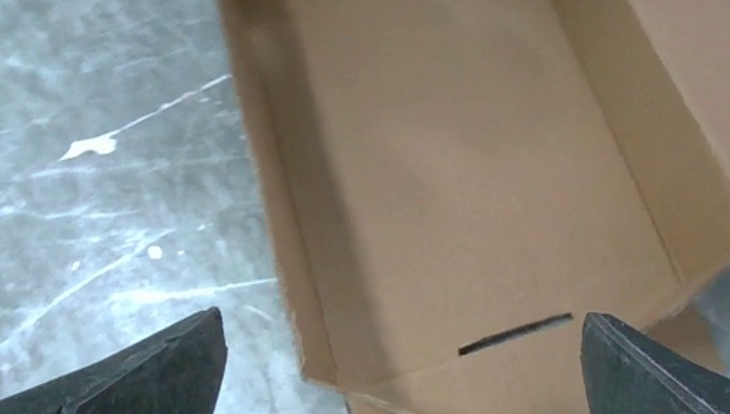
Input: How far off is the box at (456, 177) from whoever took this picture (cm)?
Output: around 34.9 centimetres
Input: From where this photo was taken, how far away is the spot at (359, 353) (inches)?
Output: around 12.7 inches
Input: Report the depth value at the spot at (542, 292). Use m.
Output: around 0.321 metres
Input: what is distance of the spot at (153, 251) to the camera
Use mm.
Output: around 372 millimetres
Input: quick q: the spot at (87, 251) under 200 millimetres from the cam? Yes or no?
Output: no
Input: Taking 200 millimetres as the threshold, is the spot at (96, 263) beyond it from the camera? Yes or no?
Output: yes
